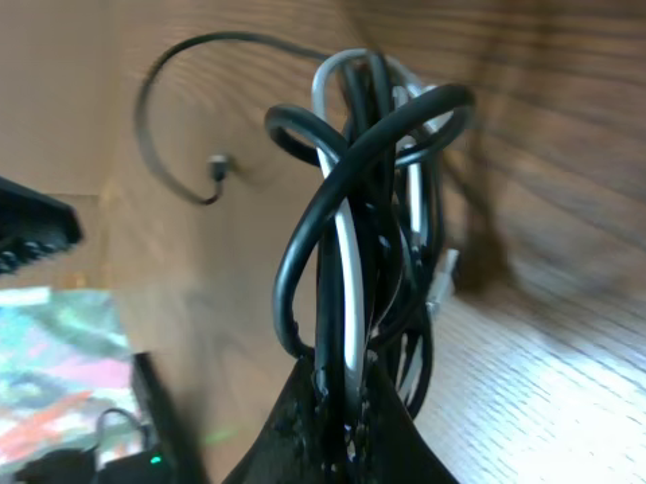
Is it the spot at <179, 140> or the spot at <571, 262> that's farther from the camera? spot at <179, 140>
Please report the distance between the lens and the spot at <447, 261>. [mm] No need to be exact. 204
How far is the spot at <269, 273> from me, looking through this camera, in mm? No need to be exact. 348
What distance is the spot at <252, 118> from the camera at, in mm? No need to be exact. 366
The spot at <81, 433>: more than 2600 millimetres from the lens or not? nope
How far away does the spot at <451, 397> sit from the point where this was shot, in mm? No need to be exact. 205
Could you tell me how far apart the spot at <252, 118> and the spot at <179, 140> really are, in mm? No need to be exact. 194
Compute the norm of the vector from the spot at <571, 262> to the spot at <447, 261>. [mm] No need to be exact. 56
